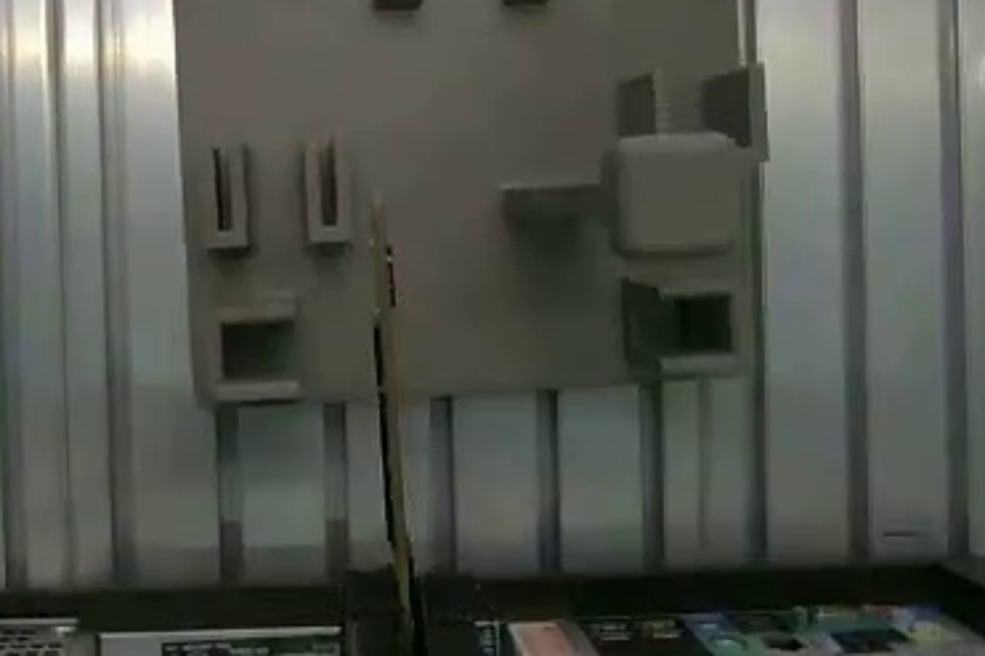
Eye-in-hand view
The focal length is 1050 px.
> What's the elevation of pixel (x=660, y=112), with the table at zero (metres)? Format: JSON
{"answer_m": 0.018}
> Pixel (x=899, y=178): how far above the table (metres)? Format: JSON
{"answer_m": 0.000}
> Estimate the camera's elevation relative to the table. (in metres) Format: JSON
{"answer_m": 0.391}
